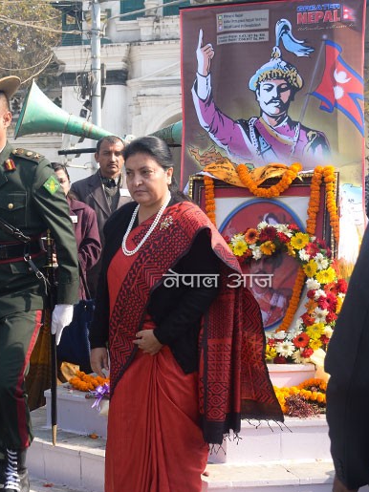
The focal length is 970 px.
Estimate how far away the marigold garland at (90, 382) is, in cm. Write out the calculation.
Endpoints: (71, 377), (108, 384)
Actual span ≈ 26.7 cm
Span in pixels = √((108 - 71)² + (384 - 377)²) = 38 px
Depth = focal length × actual span / span in pixels = 970 × 26.7 / 38 = 681.6 cm
